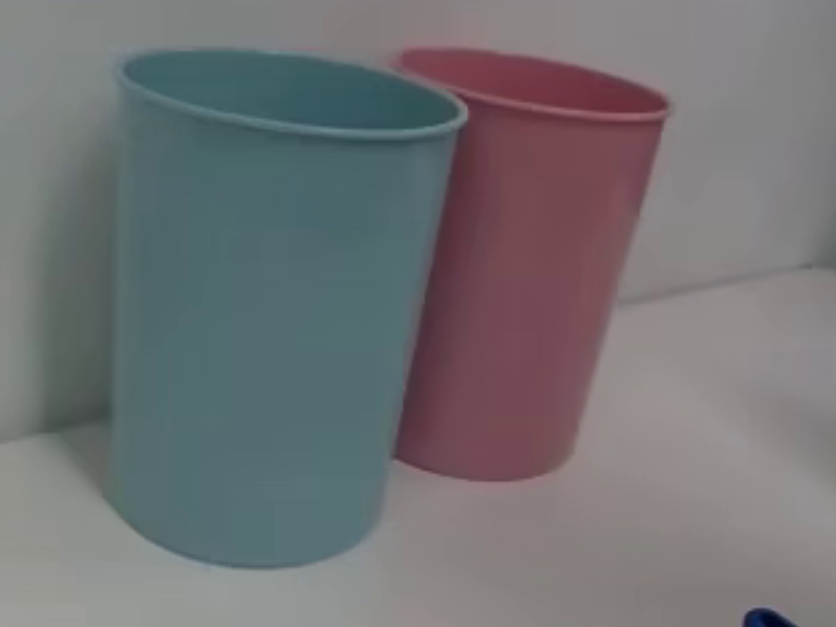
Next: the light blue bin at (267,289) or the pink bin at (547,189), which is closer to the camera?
the light blue bin
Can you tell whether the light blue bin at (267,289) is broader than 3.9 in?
yes
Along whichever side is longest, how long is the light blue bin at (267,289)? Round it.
10 in
